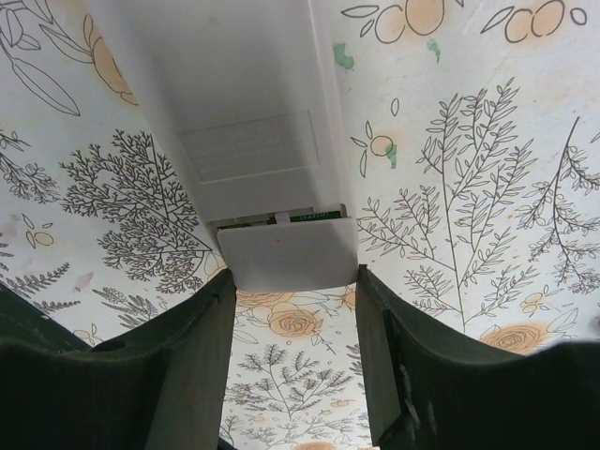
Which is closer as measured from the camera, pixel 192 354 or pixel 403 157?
pixel 192 354

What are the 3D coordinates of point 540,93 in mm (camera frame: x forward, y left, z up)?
(120, -79, 45)

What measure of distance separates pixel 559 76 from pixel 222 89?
10.6 cm

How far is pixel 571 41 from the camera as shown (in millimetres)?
110

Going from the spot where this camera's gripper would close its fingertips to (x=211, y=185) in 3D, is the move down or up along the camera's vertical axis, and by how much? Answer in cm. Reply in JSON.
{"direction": "up", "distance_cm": 3.3}

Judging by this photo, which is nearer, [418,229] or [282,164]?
[282,164]

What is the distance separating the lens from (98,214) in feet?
0.469

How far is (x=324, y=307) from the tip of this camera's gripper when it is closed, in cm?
5.2

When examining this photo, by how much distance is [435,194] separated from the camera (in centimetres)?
14.7

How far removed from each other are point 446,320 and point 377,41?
162 millimetres

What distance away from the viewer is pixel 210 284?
122 mm

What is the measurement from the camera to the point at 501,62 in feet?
0.369

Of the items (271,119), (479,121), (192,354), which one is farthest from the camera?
(479,121)

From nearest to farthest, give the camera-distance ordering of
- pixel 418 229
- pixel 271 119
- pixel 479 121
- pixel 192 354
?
1. pixel 192 354
2. pixel 271 119
3. pixel 479 121
4. pixel 418 229

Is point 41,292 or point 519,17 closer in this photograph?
point 519,17

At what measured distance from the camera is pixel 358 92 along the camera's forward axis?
116 mm

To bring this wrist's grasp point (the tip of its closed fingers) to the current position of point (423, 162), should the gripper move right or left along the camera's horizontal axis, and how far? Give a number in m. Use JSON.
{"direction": "right", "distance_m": 0.047}

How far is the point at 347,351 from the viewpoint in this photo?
0.228 m

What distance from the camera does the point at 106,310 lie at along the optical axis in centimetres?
18.5

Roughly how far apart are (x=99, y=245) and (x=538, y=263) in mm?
205

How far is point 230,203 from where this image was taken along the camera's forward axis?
4.80 inches

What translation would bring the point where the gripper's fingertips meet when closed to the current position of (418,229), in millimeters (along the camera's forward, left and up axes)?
(10, -53, 19)

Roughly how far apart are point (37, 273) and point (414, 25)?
17.9cm

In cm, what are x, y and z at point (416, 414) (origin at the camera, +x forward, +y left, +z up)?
(6.7, -2.1, -3.4)

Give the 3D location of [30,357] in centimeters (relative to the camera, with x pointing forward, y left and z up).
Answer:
(3.8, 2.8, -1.3)

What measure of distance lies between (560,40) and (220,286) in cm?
12.9

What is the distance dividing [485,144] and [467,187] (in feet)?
0.062
